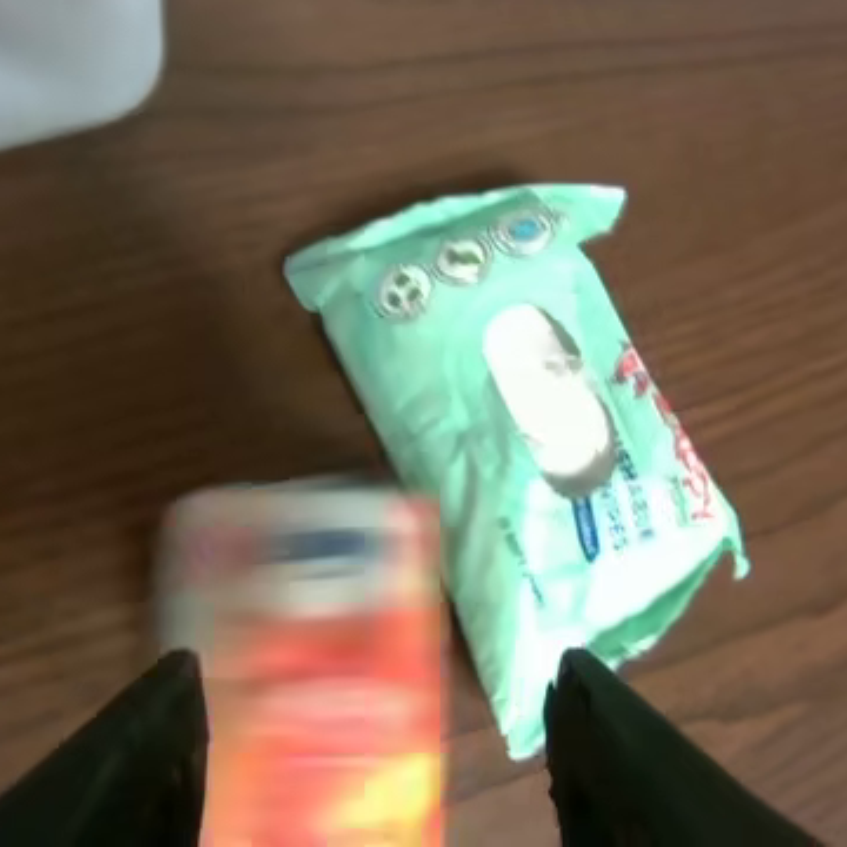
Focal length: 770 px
the packet at 518,412 lateral offset from the fingertips (mm; use signs: + is right): 32
required vertical end effector shift to the packet at 518,412, wrist frame (mm; use signs: + is up): 3
